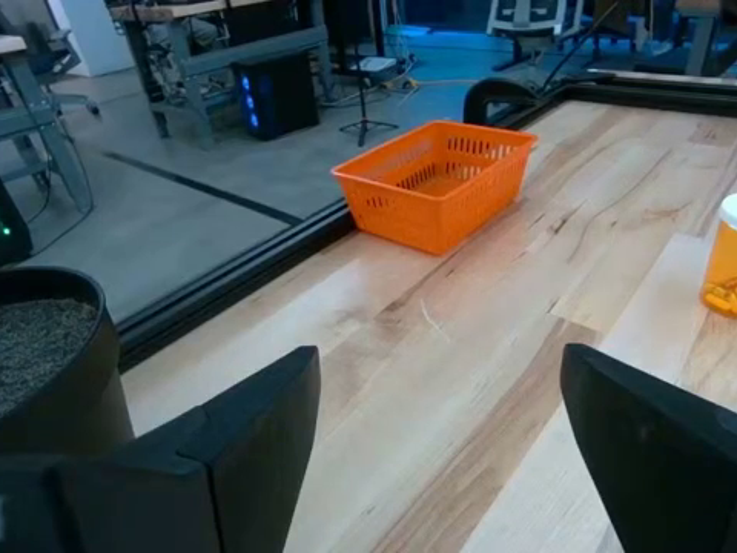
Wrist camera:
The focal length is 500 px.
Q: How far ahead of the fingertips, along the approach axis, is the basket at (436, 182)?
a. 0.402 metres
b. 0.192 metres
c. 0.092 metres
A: a.
